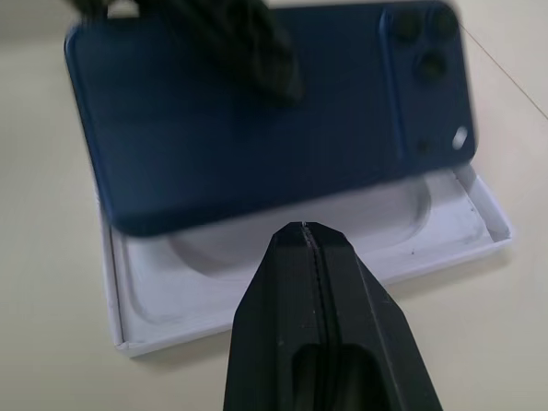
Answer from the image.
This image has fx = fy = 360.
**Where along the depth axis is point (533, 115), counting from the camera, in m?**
about 0.256 metres

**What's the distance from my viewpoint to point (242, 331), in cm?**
about 6.4 centimetres

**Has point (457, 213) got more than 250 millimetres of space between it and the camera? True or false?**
false

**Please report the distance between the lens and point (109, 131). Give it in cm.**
about 12.8 centimetres

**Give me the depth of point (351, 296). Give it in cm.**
about 6.5 centimetres

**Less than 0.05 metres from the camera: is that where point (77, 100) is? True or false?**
false

